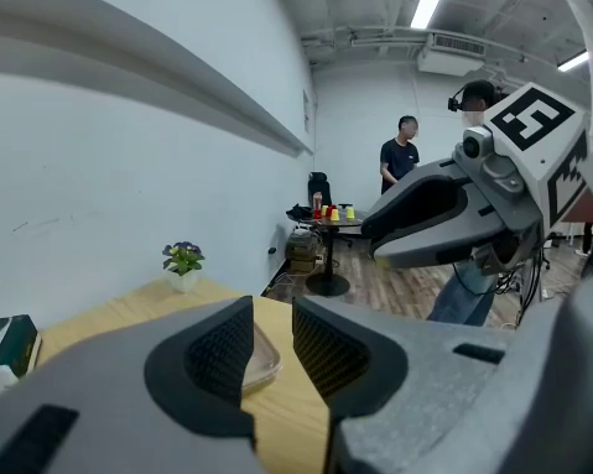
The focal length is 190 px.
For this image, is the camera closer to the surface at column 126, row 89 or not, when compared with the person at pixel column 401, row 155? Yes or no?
yes
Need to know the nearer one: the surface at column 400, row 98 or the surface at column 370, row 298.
Between the surface at column 370, row 298 and the surface at column 400, row 98, the nearer to the camera turns out to be the surface at column 370, row 298.
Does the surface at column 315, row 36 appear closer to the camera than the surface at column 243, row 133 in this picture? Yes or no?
no
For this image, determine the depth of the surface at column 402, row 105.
From the lens, the surface at column 402, row 105 is about 237cm away.
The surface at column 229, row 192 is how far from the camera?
By my estimate, the surface at column 229, row 192 is 95cm from the camera.
